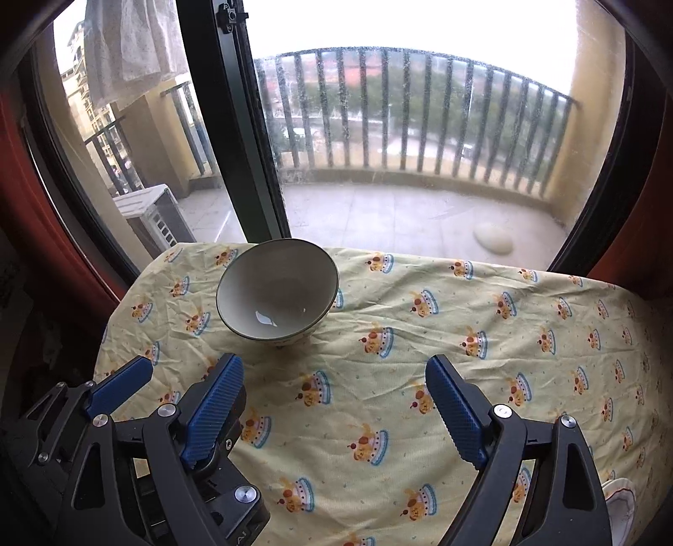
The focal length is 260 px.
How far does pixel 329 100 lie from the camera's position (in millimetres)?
358

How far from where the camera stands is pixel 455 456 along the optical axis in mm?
194

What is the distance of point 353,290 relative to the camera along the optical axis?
32.7 centimetres

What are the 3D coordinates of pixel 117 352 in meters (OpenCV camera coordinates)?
(-0.320, 0.095, 0.274)

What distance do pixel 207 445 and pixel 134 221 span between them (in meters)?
1.47

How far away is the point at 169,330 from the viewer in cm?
30.4

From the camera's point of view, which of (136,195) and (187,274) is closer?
(187,274)

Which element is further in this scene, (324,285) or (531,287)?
(531,287)

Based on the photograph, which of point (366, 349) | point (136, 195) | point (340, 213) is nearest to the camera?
point (366, 349)

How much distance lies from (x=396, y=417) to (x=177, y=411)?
0.21 meters

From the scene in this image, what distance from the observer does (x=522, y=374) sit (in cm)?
23.4

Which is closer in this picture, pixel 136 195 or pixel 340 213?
pixel 340 213

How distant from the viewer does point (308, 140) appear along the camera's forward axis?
1.404ft

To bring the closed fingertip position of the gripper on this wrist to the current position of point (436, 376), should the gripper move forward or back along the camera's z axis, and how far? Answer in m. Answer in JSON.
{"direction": "back", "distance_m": 0.029}

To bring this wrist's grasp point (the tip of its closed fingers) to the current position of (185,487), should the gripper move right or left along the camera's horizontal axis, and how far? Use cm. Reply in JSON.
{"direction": "left", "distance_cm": 3.7}

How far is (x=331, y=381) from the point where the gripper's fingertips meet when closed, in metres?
0.14

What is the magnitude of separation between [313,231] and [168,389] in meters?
0.47

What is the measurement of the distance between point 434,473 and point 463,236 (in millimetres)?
496

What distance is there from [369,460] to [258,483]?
0.11 metres

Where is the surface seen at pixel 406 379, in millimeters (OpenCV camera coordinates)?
(75, 95, 252)

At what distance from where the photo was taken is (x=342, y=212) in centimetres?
55.3

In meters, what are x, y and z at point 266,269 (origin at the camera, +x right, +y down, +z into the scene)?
(-0.078, -0.022, 0.291)

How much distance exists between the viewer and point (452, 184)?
0.44 m

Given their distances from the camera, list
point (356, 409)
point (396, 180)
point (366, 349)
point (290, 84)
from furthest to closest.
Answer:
1. point (396, 180)
2. point (290, 84)
3. point (366, 349)
4. point (356, 409)

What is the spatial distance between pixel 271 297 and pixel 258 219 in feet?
0.94

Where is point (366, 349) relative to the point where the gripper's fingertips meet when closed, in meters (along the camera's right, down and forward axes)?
(0.034, 0.030, 0.146)

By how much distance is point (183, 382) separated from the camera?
10.14 inches
